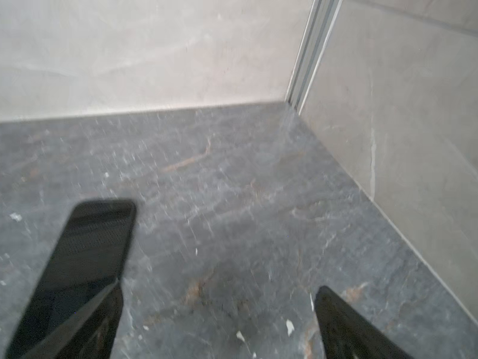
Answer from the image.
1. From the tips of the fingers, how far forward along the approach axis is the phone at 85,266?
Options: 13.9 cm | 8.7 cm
8.7 cm
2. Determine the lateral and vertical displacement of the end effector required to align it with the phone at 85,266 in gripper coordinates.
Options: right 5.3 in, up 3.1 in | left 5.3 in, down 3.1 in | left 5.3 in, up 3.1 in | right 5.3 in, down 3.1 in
left 5.3 in, down 3.1 in
